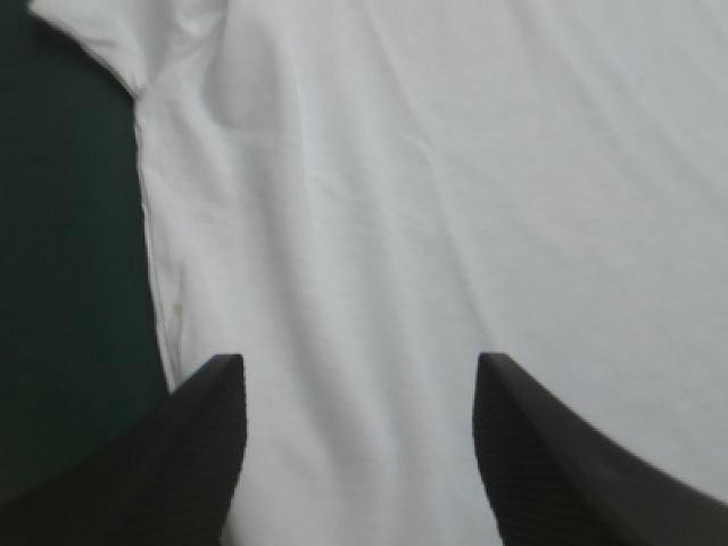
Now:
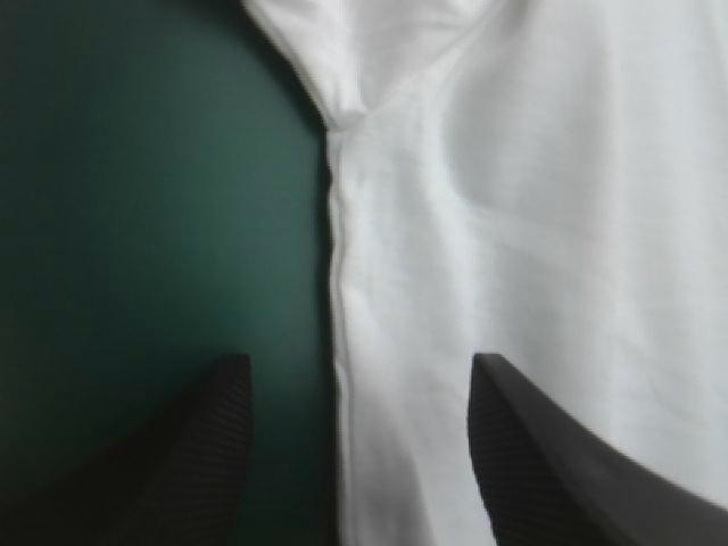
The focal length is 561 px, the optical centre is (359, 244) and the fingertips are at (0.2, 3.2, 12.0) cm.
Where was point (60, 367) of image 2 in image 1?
out of view
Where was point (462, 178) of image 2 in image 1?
[213, 114]
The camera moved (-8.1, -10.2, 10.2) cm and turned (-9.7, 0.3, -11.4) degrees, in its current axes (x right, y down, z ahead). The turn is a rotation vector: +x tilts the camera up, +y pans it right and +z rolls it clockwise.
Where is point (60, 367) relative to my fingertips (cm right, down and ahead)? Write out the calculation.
Match in image 1: out of view, so can't triangulate
Depth ≈ 11.8 cm
Right of the camera = (x - centre x) × depth / focal length = (60 - 359) × 11.8 / 561 = -6.3 cm
Down from the camera = (y - centre y) × depth / focal length = (367 - 244) × 11.8 / 561 = 2.6 cm
Offset = (right, down, depth) - fingertips = (-6.3, 2.6, 11.8) - (0.2, 3.2, 12.0) = (-6.5, -0.6, -0.2) cm
Between the fingers? no
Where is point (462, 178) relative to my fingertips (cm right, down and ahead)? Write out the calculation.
Match in image 1: (213, 114)
Lens distortion: small
Without the rotation = (213, 114) rotated by (9.7, -0.3, 11.4) degrees = (241, -20)
Disparity in x = 241 - 462 = -221 px
Pixels from centre = 241 - 359 = -118 px
Depth = (focal length × move right - pixels from centre × move ahead) / disparity = (561 × (-8.1) - (-118) × 10.2) / (-221) = (-4544.1 - (-1203.6)) / (-221) = -3340.5 / (-221) = 15.1 cm
Right of the camera = (x - centre x) × depth / focal length = (462 - 359) × 15.1 / 561 = 2.8 cm
Down from the camera = (y - centre y) × depth / focal length = (178 - 244) × 15.1 / 561 = -1.8 cm
Offset = (right, down, depth) - fingertips = (2.8, -1.8, 15.1) - (0.2, 3.2, 12.0) = (2.6, -5.0, 3.1) cm
Between the fingers? no
